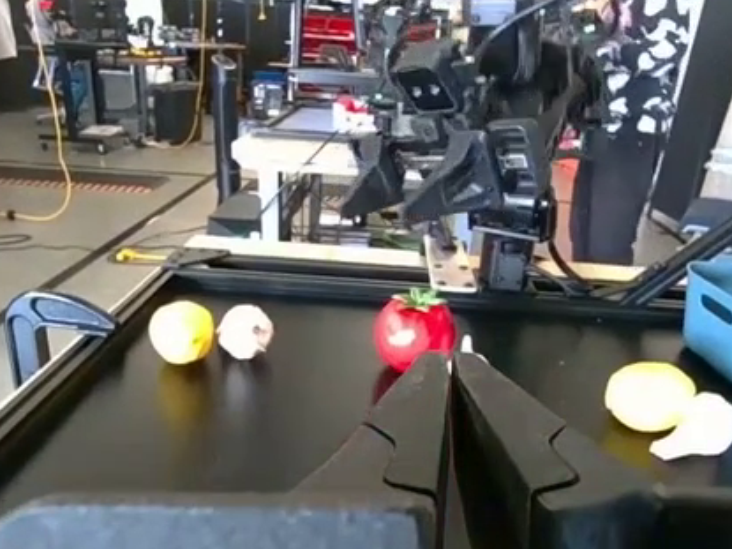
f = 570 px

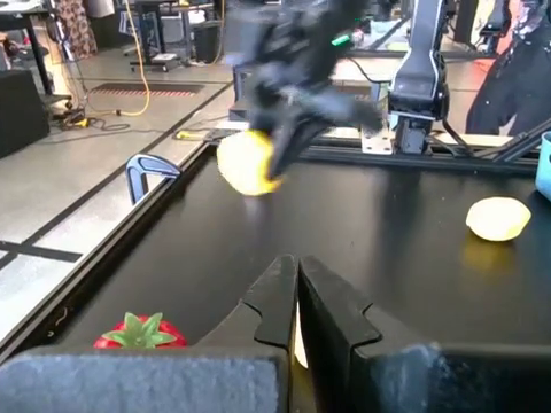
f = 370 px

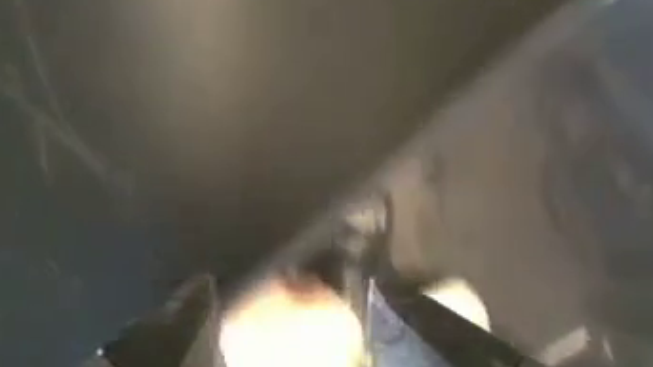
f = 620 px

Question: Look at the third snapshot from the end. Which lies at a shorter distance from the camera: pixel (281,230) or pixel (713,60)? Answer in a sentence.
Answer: Pixel (281,230) sits closer.

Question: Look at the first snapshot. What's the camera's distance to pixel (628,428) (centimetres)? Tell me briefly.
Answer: About 41.9 cm from the camera.

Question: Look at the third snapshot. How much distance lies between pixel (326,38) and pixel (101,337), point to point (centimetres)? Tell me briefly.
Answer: Looks like 12.4 cm.

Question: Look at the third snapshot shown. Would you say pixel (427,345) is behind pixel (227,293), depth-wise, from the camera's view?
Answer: No.

